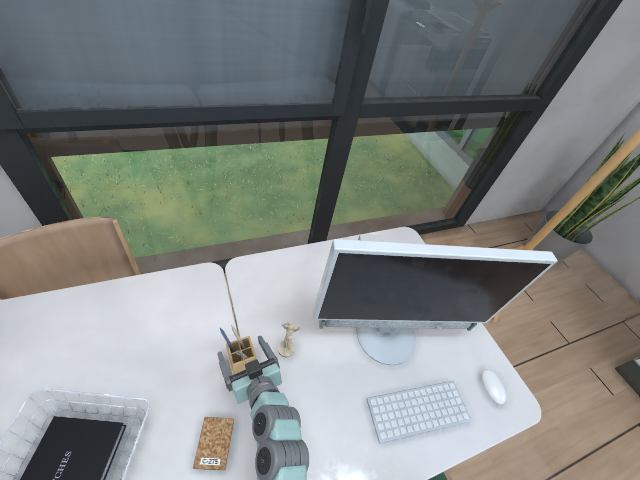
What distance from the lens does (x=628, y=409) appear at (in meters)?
1.846

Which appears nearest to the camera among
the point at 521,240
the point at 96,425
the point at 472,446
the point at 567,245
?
the point at 96,425

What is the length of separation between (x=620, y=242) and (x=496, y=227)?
0.838m

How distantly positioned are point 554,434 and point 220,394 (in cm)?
178.0

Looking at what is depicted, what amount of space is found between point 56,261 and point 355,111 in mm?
1316

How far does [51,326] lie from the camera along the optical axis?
3.084ft

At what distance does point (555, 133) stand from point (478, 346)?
1795 millimetres

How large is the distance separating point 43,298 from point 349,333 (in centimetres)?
94.3

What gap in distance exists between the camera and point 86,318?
3.184 feet

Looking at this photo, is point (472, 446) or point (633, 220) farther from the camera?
point (633, 220)

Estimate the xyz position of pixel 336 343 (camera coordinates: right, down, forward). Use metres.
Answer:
(0.052, 0.329, 1.043)

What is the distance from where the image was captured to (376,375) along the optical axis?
99.5cm

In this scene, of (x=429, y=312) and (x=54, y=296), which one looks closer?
(x=429, y=312)

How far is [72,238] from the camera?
3.818 ft

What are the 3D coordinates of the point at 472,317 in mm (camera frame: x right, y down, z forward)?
(445, 226, 958)

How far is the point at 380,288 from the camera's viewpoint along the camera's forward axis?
80.6 cm

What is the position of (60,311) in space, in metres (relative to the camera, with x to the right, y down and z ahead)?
(-0.769, 0.212, 0.972)

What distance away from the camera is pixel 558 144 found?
2.266 metres

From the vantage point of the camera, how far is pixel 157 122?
1173 mm

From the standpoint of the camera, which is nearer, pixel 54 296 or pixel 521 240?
pixel 54 296

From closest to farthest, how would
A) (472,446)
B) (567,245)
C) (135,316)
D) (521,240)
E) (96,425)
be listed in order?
(96,425) < (472,446) < (135,316) < (567,245) < (521,240)

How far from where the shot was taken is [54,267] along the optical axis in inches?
47.01

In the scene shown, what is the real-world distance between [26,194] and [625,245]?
3.574 metres
